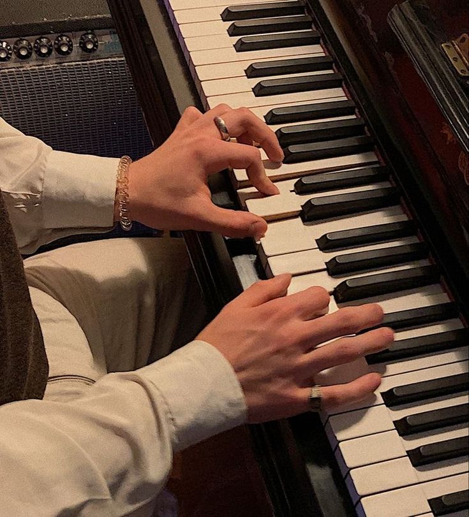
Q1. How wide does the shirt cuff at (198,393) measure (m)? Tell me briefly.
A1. 0.077 m

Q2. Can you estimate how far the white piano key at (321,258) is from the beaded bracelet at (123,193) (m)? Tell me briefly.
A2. 0.216 m or so.

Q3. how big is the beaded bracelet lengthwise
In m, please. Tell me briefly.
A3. 0.074 m or so.

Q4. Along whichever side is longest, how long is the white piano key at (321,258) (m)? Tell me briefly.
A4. close to 0.136 m

